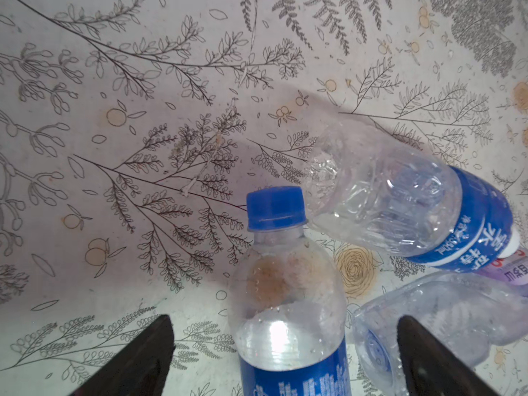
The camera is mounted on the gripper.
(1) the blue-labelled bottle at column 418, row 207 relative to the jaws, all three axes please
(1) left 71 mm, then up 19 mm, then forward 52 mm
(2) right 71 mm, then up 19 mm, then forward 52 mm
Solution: (2)
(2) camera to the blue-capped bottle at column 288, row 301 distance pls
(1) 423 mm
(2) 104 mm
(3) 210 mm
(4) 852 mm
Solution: (2)
